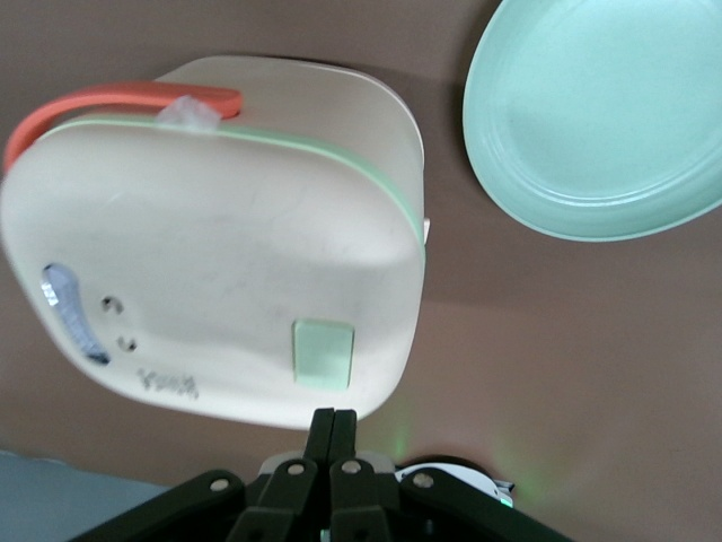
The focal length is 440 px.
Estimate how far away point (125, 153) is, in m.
0.161
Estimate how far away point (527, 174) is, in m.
0.310
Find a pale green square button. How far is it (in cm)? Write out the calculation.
Position in the image: (324, 353)
Opposite edges: (292, 352), (351, 358)
Span in pixels = √((351 - 292)² + (358 - 352)²) = 59 px
True span ≈ 2.6 cm
Distance = focal length · true span / span in pixels = 440 · 2.6 / 59 = 19.4 cm
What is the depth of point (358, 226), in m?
0.161
